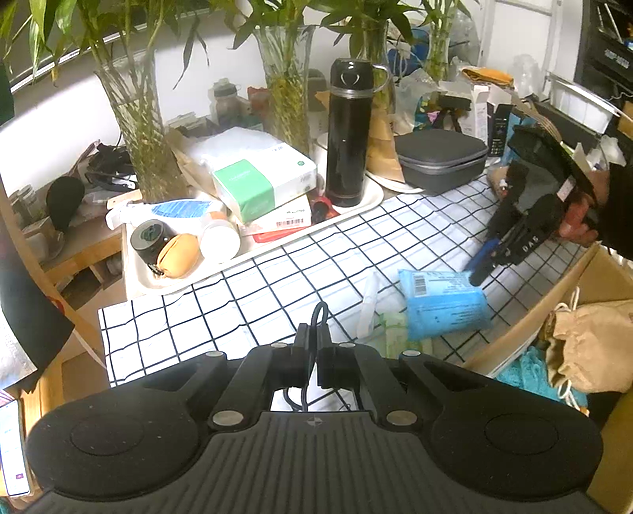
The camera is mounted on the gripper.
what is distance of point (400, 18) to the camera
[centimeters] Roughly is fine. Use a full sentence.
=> Measured from the camera, point (400, 18) is 47 cm away.
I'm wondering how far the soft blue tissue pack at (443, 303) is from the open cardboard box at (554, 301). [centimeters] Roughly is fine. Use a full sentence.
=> The segment joining the open cardboard box at (554, 301) and the soft blue tissue pack at (443, 303) has a length of 16 cm.
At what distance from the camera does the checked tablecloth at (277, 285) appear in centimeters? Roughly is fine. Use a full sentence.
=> From the lens, the checked tablecloth at (277, 285) is about 37 cm away.
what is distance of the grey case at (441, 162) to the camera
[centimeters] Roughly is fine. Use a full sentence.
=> The grey case at (441, 162) appears at a camera distance of 45 cm.
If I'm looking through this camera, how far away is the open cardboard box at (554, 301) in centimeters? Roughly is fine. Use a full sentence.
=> The distance from the camera to the open cardboard box at (554, 301) is 17 cm.
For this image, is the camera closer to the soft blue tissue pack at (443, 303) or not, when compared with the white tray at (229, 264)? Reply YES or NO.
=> YES
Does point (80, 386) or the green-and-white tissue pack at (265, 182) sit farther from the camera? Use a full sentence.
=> Given point (80, 386) and the green-and-white tissue pack at (265, 182), the farther one from the lens is point (80, 386).
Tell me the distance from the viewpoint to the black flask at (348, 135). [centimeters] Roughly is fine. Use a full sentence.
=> The black flask at (348, 135) is at a depth of 40 cm.
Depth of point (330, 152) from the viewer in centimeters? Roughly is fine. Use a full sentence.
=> Along the camera's viewing axis, point (330, 152) is 43 cm out.
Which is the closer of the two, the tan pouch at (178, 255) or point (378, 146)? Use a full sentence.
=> Looking at the tan pouch at (178, 255) and point (378, 146), what sits nearer the lens is the tan pouch at (178, 255).
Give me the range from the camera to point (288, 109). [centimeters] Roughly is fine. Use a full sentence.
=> Judging by eye, point (288, 109) is 46 cm from the camera.
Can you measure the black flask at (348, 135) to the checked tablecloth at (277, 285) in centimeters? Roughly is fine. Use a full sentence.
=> The actual distance between the black flask at (348, 135) and the checked tablecloth at (277, 285) is close to 24 cm.
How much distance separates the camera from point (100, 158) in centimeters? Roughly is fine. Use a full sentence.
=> Seen from the camera, point (100, 158) lies at a depth of 55 cm.
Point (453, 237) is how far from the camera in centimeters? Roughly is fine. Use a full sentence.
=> The camera is separated from point (453, 237) by 43 cm.
